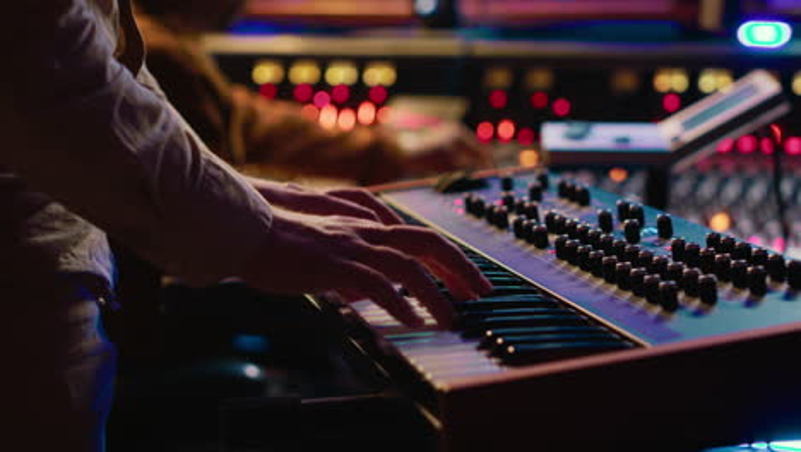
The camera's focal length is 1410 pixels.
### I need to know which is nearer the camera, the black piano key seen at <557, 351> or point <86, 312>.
The closer one is the black piano key seen at <557, 351>.

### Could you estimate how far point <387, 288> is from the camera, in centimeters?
88.8 cm.

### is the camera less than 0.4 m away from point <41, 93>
nope

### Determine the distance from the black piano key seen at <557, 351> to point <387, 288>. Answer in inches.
I'd say 4.5 in.

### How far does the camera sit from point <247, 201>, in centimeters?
That's 87.6 cm.

